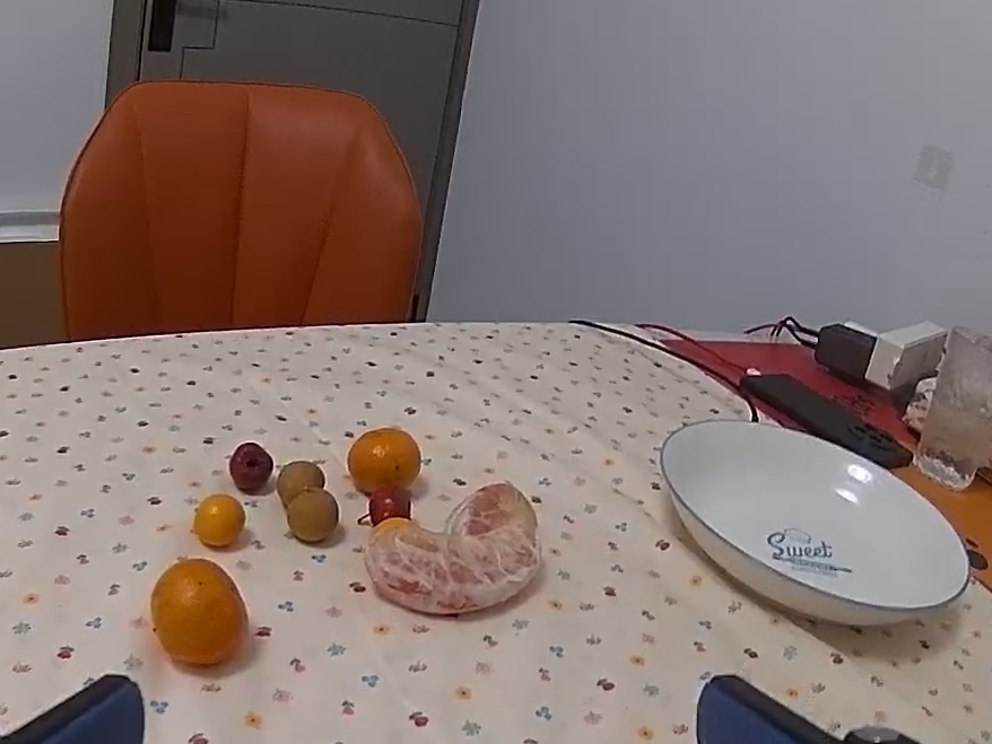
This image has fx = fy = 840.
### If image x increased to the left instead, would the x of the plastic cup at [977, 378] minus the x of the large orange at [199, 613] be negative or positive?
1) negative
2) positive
1

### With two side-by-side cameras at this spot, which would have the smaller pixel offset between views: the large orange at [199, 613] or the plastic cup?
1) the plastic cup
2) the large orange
1

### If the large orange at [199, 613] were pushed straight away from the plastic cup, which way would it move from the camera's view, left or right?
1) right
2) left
2

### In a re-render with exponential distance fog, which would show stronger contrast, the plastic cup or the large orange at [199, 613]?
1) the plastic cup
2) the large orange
2

